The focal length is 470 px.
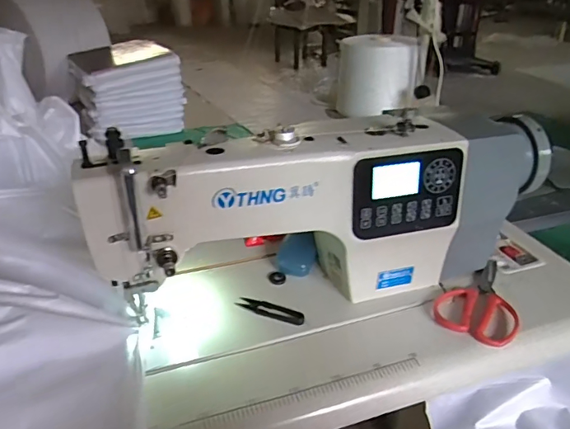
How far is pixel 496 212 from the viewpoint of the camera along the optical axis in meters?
0.692

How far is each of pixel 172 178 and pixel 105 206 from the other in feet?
0.243

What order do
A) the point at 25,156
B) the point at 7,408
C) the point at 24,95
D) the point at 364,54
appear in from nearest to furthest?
the point at 7,408, the point at 364,54, the point at 25,156, the point at 24,95

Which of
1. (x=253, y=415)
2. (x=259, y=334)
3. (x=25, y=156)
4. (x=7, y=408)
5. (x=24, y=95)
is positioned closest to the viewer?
(x=7, y=408)

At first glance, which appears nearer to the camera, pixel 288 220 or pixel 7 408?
pixel 7 408

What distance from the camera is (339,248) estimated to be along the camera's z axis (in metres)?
0.614

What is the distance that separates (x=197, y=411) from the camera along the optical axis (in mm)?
505

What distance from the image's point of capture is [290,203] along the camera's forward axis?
550 mm

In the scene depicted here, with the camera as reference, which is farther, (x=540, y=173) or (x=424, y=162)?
(x=540, y=173)

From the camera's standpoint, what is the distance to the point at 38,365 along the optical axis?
19.11 inches

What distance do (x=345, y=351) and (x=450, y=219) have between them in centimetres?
22.3

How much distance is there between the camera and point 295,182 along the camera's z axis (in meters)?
0.542

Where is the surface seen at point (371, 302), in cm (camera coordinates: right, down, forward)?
(12.2, 12.3, 66.4)

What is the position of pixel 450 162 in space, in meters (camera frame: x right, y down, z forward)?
(0.206, -0.064, 0.590)

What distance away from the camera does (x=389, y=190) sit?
1.884 ft

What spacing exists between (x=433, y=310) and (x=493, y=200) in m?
0.185

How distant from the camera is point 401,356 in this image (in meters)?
0.580

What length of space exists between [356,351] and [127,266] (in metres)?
0.289

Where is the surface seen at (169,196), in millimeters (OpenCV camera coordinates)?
(-121, -19, 495)

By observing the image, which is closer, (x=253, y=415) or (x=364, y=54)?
(x=253, y=415)

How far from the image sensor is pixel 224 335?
2.187 feet

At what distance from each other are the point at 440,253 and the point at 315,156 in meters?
0.258

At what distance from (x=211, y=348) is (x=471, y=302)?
1.229ft
